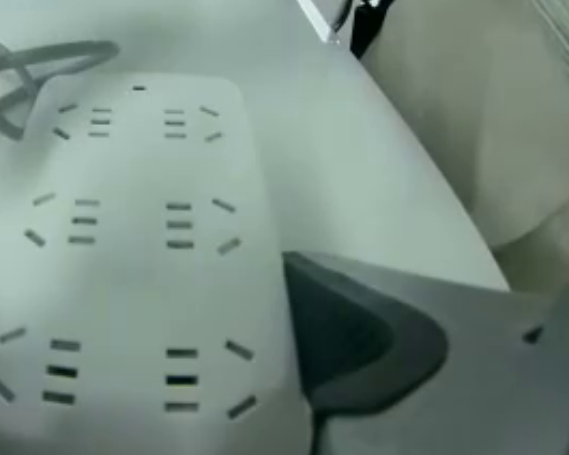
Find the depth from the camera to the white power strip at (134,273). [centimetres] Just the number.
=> 8.6
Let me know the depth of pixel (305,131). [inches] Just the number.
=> 6.7
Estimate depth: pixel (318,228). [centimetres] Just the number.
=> 14.4
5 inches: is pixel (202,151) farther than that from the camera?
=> No
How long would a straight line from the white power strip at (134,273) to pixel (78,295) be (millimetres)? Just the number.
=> 16
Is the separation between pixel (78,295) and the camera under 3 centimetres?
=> No
